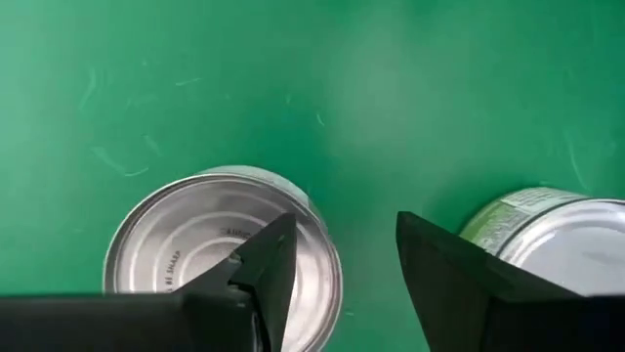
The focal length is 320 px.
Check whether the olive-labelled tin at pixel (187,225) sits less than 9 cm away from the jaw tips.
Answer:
yep
